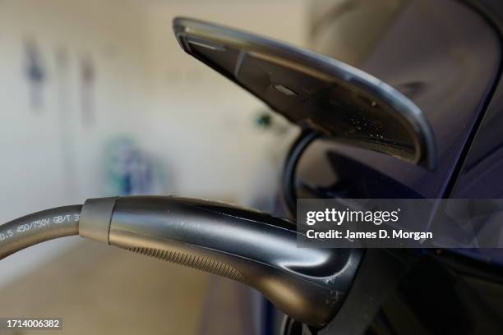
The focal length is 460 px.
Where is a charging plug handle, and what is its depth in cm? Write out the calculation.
Location: (229, 248)
Edge pixels: (86, 204), (348, 285)
Size in the image = sqrt((348 - 86)^2 + (285 - 204)^2) = 274 px
Physical size: about 15.5 cm
Distance = focal length * physical size / size in the image = 460 * 15.5 / 274 = 26.0 cm
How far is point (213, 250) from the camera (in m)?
0.255
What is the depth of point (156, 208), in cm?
25.8
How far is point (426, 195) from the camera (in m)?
0.277
